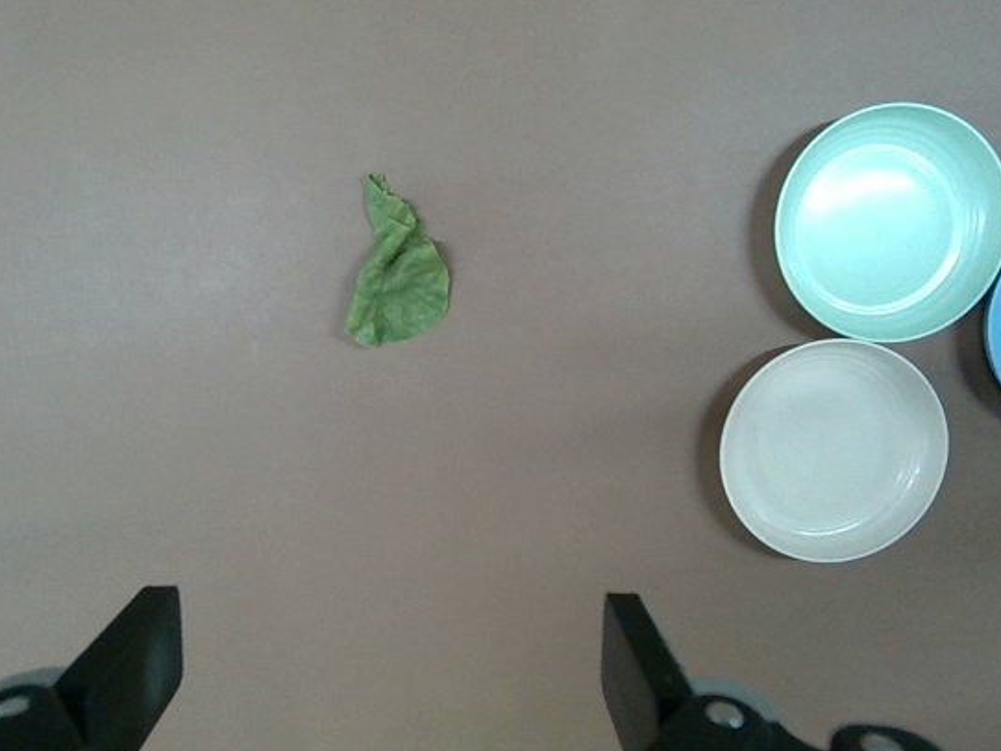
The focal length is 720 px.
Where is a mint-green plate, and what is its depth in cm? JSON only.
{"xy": [896, 202], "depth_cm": 61.4}
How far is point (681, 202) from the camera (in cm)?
62.0
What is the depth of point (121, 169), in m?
0.617
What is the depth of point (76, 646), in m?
0.665
